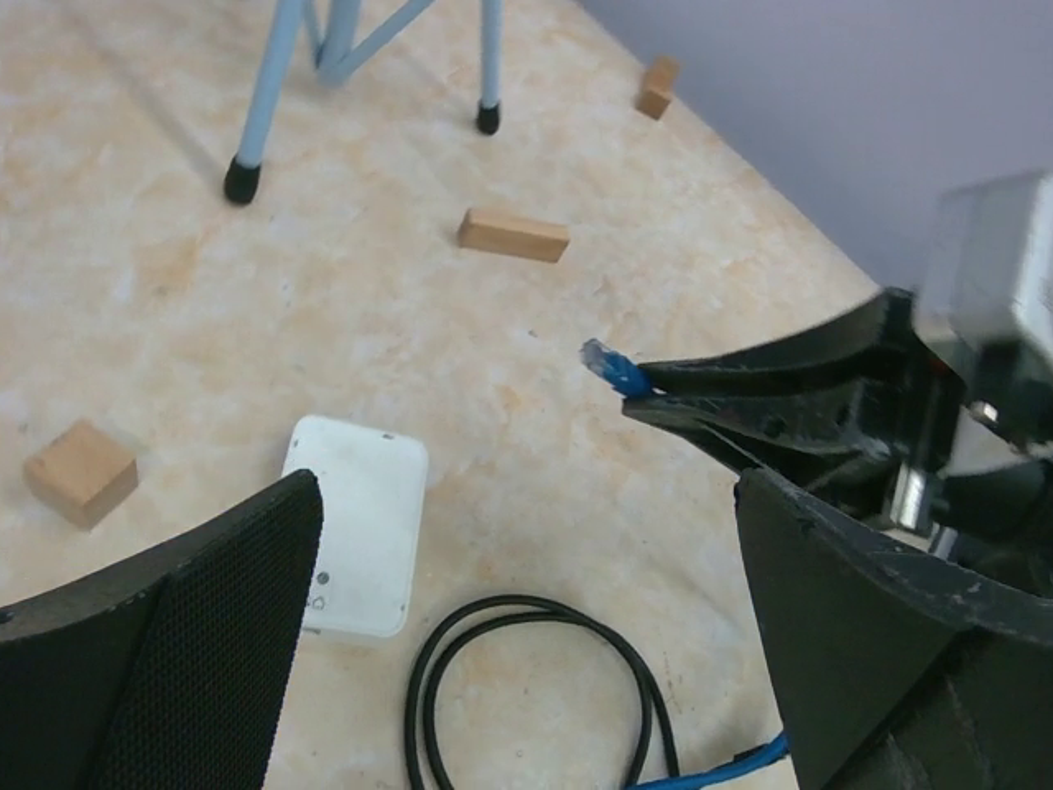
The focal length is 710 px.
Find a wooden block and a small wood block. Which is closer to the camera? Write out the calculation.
Wooden block: pixel (79, 473), depth ≈ 29.4 cm
Small wood block: pixel (655, 86), depth ≈ 68.8 cm
Compare the depths: 29.4 < 68.8
Closer to the camera: wooden block
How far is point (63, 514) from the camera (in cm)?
30.5
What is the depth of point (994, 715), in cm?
6.7
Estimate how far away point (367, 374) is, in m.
0.410
